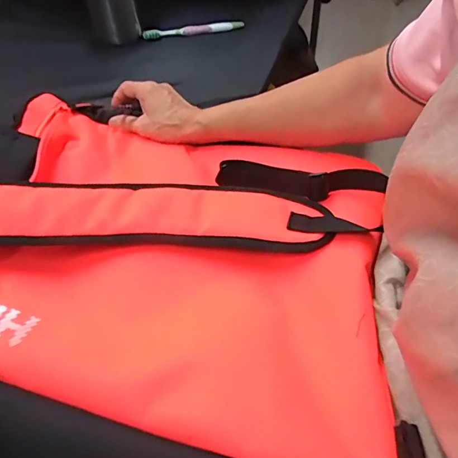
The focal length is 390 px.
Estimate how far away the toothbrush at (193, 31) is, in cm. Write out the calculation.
Edges: (141, 36), (244, 25)
Actual span across the view ≈ 19.5 cm
Span in pixels = √((244 - 141)² + (36 - 25)²) = 104 px
Distance from the camera = focal length · actual span / span in pixels = 390 · 19.5 / 104 = 73.1 cm
